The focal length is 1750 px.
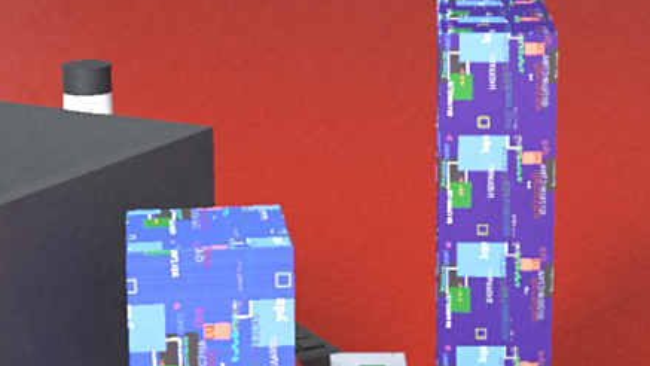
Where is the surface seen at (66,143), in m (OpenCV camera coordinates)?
(-0.145, -0.022, 0.973)

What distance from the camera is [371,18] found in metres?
2.605

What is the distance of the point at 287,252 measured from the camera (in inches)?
30.11

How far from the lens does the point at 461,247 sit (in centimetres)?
87.0

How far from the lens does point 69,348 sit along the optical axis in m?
0.846

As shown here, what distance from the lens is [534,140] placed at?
85.4 cm

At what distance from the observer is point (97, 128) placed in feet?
3.149

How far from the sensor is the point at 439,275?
875 mm

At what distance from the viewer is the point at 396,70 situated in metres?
2.215

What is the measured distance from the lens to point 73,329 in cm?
84.8
